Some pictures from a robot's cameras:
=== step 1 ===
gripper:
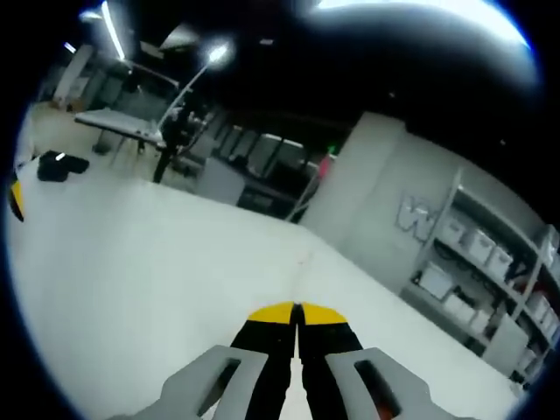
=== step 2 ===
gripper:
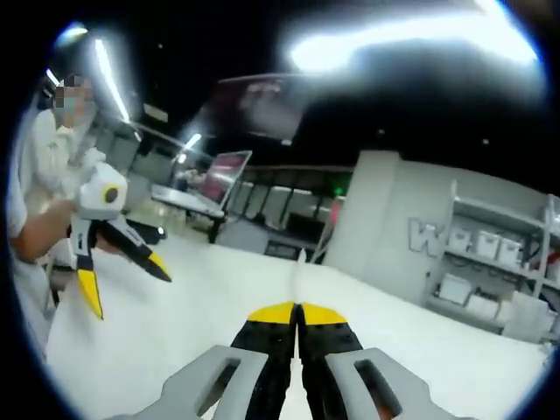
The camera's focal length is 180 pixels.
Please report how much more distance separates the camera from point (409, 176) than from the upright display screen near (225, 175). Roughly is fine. 1.9 m.
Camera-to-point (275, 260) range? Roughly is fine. 0.9 m.
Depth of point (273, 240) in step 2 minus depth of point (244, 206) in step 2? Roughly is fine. -3.0 m.
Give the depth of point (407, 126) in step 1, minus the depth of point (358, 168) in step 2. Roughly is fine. -0.9 m.
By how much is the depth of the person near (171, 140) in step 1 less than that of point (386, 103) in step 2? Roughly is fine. 1.6 m.
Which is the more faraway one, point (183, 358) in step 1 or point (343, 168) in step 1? Point (343, 168) in step 1.
